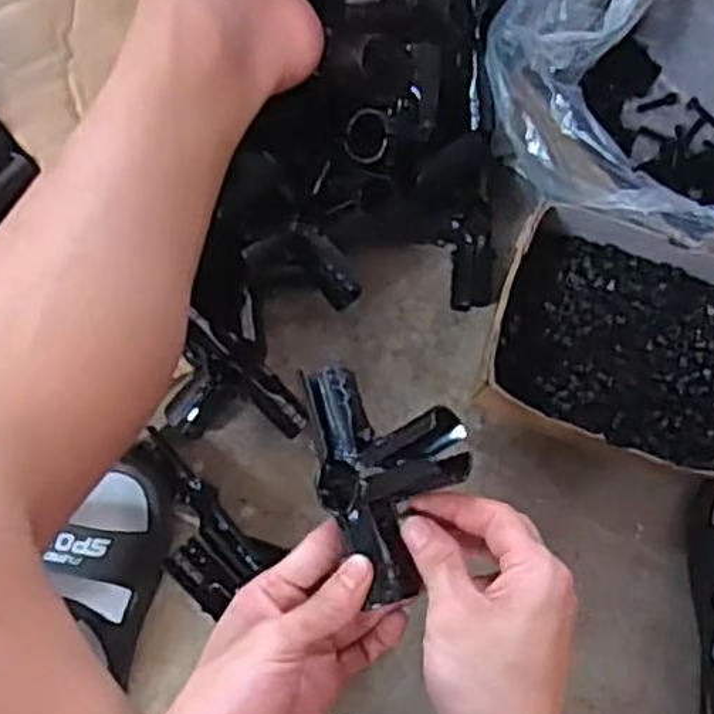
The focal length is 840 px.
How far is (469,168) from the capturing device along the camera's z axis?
0.64m

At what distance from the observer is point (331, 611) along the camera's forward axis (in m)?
0.41

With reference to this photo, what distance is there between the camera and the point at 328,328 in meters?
0.66

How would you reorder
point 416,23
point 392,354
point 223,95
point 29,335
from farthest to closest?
point 392,354
point 416,23
point 223,95
point 29,335

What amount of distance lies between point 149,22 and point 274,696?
1.249 feet

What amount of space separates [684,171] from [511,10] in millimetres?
200

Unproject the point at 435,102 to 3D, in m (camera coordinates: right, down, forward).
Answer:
(0.057, -0.176, 0.604)

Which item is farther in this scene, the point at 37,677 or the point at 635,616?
the point at 635,616

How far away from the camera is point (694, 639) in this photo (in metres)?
0.61

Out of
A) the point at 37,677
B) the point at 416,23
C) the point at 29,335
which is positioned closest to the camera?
the point at 37,677

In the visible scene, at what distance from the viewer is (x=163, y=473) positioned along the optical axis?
63.5cm

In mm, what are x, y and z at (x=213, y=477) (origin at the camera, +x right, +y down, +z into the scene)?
(-109, 94, 650)

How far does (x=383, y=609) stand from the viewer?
44.4 cm

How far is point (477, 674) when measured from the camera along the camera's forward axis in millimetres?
346

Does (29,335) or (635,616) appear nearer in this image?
(29,335)

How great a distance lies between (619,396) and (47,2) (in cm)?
46.4

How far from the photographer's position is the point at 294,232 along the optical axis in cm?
60.4

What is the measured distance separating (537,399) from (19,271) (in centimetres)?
33.9

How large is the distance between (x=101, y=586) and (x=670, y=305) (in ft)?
1.54

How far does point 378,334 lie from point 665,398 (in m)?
0.23

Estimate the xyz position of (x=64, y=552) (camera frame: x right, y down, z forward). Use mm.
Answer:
(-198, 135, 585)

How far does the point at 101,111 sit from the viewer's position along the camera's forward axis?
0.50 metres
